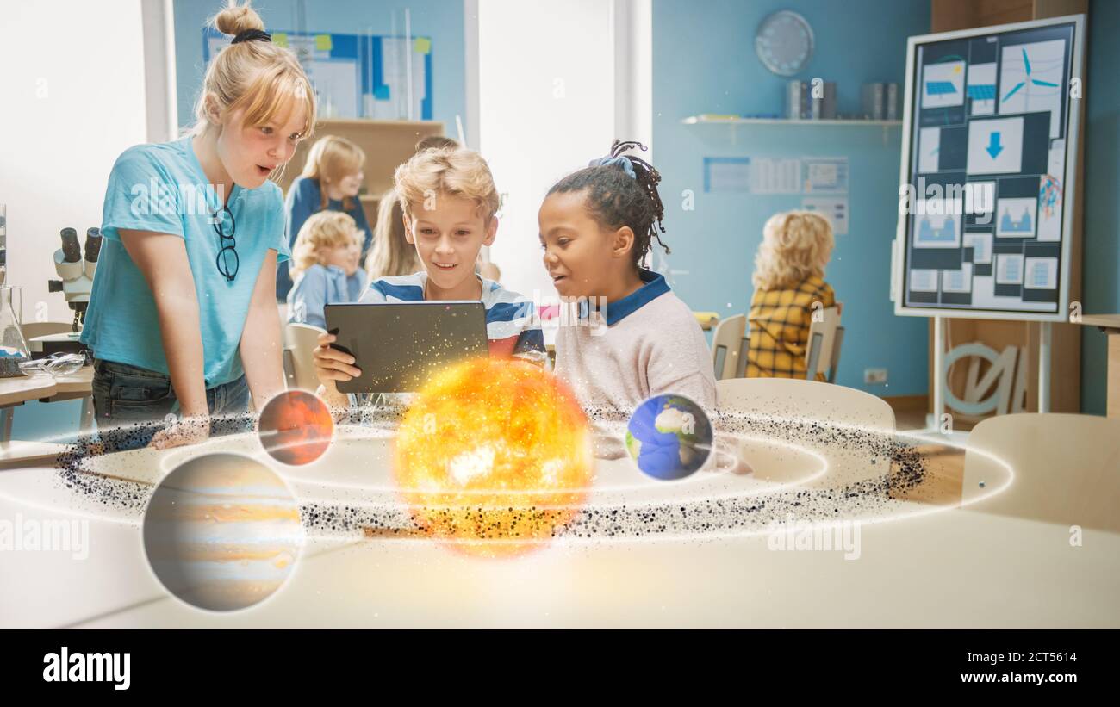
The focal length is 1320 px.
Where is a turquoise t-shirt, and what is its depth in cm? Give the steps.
Pixel: (190, 217)
Edge pixels: (155, 369), (190, 139)
Apparent size = sqrt((190 - 155)^2 + (369 - 139)^2) = 233 px
True size ≈ 40.5 cm
Distance from the camera = focal length * true size / apparent size = 1320 * 40.5 / 233 = 229.4 cm
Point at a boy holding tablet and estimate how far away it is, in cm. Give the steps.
Pixel: (444, 257)
Edge pixels: (346, 405), (481, 157)
Apparent size = sqrt((481 - 346)^2 + (405 - 157)^2) = 282 px
True size ≈ 44.4 cm
Distance from the camera = focal length * true size / apparent size = 1320 * 44.4 / 282 = 207.8 cm
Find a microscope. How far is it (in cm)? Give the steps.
Pixel: (77, 271)
Edge pixels: (73, 330), (77, 232)
Apparent size = sqrt((77 - 73)^2 + (330 - 232)^2) = 98 px
True size ≈ 27.8 cm
Distance from the camera = focal length * true size / apparent size = 1320 * 27.8 / 98 = 374.4 cm
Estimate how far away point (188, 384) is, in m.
2.155
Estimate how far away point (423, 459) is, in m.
1.446
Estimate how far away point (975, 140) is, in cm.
560.4
